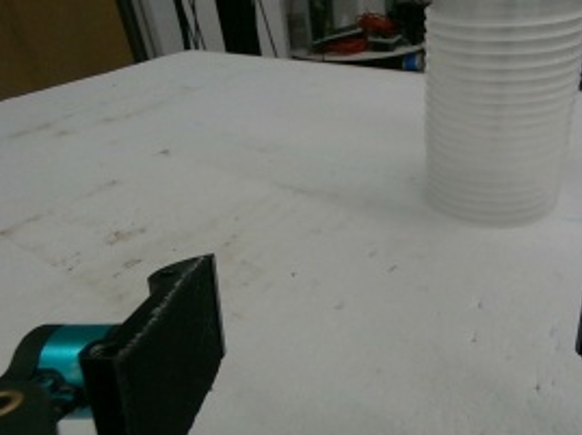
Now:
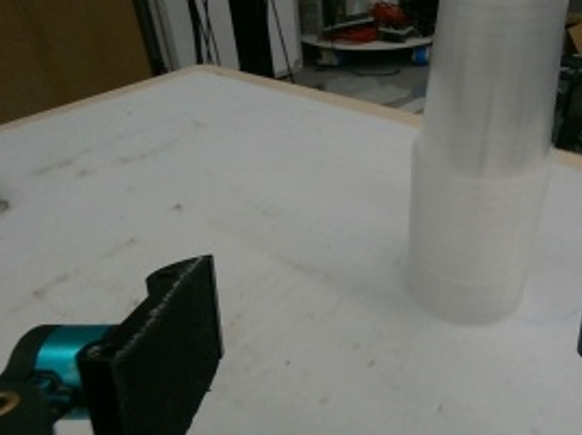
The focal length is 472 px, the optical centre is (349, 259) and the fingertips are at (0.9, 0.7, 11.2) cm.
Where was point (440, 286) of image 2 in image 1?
[464, 200]
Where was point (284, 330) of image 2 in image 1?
[288, 245]
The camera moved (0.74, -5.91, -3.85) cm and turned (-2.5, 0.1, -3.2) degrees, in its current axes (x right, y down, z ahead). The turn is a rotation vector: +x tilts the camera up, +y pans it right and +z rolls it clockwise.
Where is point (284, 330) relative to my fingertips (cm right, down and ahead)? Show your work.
Match in image 1: (288, 245)
Lens distortion: small
Without the rotation = (288, 245) rotated by (2.5, -0.1, 3.2) degrees = (288, 221)
Disparity in y = 221 − 330 = -109 px
Pixels from centre = 221 − 259 = -38 px
Depth = (focal length × move down − pixels from centre × move ahead) ÷ disparity = (472 × (-5.91) − (-38) × (-3.85)) ÷ (-109) = (-2789.52 − 146.3) ÷ (-109) = -2935.82 ÷ (-109) = 26.9 cm
Right of the camera = (x − centre x) × depth ÷ focal length = (284 − 349) × 26.9 ÷ 472 = -3.7 cm
Down from the camera = (y − centre y) × depth ÷ focal length = (330 − 259) × 26.9 ÷ 472 = 4.0 cm
Offset = (right, down, depth) − fingertips = (-3.7, 4.0, 26.9) − (0.9, 0.7, 11.2) = (-4.6, 3.3, 15.7) cm
Between the fingers? no
